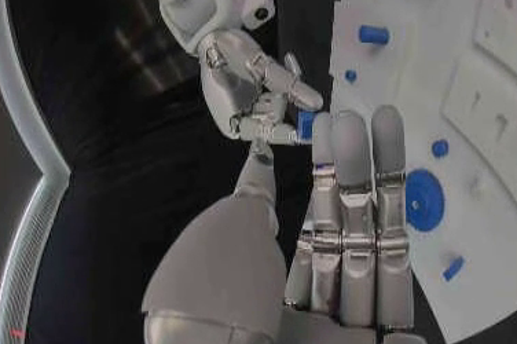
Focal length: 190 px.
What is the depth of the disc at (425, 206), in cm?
17.5
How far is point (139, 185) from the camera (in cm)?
102.3
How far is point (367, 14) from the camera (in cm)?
17.6
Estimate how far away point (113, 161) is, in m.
1.190
